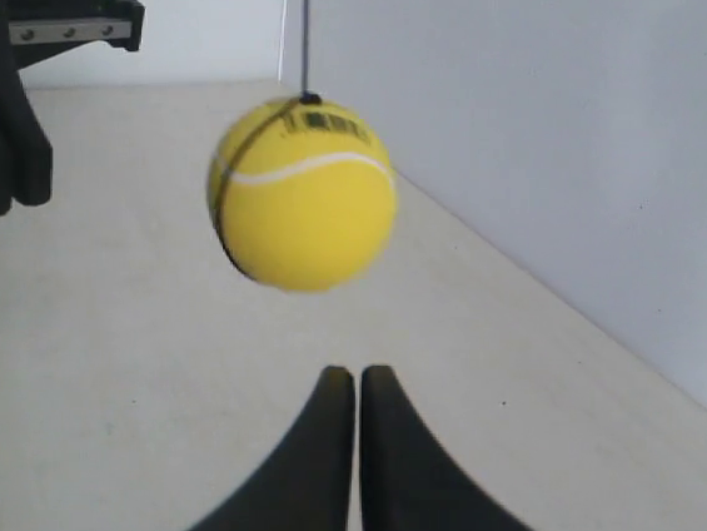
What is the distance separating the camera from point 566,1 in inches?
19.06

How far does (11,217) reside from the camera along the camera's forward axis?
53.7 centimetres

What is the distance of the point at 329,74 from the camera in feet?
2.666

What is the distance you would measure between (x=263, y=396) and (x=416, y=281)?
0.189m

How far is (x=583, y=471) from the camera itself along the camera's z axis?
382 millimetres

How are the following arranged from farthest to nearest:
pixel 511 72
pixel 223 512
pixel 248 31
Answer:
pixel 248 31
pixel 511 72
pixel 223 512

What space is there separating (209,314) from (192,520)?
16.8 centimetres

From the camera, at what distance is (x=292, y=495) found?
0.245 feet

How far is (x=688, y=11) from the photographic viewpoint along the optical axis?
40.4 centimetres

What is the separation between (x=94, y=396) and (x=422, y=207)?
15.12 inches

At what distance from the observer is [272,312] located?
47.1 cm

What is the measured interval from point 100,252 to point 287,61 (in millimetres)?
500

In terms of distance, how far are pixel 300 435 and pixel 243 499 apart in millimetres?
17

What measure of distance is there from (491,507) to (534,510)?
0.313 metres

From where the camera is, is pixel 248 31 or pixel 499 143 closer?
pixel 499 143

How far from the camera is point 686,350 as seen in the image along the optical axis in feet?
1.490

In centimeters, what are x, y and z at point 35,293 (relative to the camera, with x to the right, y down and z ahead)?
(-22.9, 2.0, 45.6)

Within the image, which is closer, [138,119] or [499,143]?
[499,143]

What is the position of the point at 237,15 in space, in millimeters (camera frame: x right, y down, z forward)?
(-161, -345, 847)

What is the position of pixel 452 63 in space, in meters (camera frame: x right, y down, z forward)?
(0.099, -0.202, 0.608)

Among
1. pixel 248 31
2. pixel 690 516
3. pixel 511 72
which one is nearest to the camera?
pixel 690 516

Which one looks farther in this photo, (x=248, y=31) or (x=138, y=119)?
(x=248, y=31)

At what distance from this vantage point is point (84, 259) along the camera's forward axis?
0.498m
